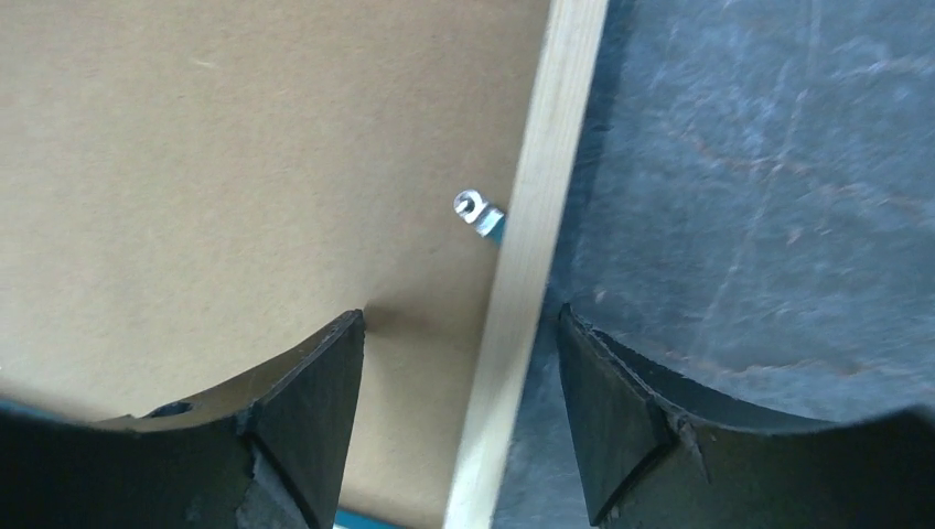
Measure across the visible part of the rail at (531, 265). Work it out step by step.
Physical span ≈ 1.6 cm
Endpoints: (499, 259), (550, 269)
Span in the image = √((550 - 499)² + (269 - 259)²) = 52 px
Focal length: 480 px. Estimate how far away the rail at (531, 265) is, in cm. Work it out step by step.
Distance from the camera = focal length × physical span / span in the image = 480 × 1.6 / 52 = 14.8 cm
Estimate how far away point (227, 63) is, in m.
0.159
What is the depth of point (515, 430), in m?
0.163
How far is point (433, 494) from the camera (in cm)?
17.1
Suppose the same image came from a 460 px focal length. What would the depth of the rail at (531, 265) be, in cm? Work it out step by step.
Distance from the camera = focal length × physical span / span in the image = 460 × 1.6 / 52 = 14.2 cm
